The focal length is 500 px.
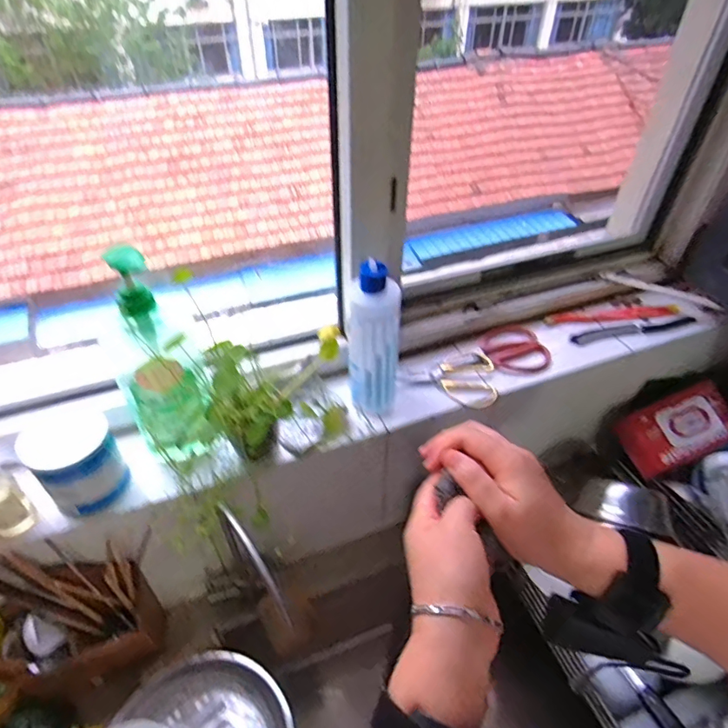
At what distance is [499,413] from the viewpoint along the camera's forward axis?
96.2 cm

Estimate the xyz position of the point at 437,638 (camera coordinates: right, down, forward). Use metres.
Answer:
(0.042, 0.158, 0.285)

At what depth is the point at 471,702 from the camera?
10.88 inches

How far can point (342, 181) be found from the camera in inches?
22.00

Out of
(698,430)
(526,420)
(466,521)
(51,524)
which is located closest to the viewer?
(466,521)

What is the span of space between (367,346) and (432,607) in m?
0.354

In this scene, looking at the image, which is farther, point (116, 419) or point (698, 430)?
point (698, 430)

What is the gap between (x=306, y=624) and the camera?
729 mm

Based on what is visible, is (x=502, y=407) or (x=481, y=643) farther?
(x=502, y=407)

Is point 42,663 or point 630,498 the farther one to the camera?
point 630,498

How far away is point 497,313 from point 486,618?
0.597m

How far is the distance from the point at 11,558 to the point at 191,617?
0.289 metres

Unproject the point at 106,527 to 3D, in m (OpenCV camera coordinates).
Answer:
(-0.302, 0.192, 0.582)

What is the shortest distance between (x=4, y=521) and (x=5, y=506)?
16 mm

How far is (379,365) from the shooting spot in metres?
0.625

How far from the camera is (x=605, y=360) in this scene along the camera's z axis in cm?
77.6

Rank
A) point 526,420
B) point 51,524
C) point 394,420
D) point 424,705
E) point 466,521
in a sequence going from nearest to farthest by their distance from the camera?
1. point 424,705
2. point 466,521
3. point 51,524
4. point 394,420
5. point 526,420

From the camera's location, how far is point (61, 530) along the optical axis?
0.554m

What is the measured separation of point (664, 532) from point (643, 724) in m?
0.244

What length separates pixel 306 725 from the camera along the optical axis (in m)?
0.876

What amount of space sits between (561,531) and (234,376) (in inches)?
11.56

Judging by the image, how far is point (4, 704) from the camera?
0.599m

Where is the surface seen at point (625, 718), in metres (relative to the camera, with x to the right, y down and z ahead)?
(0.341, 0.461, 0.646)
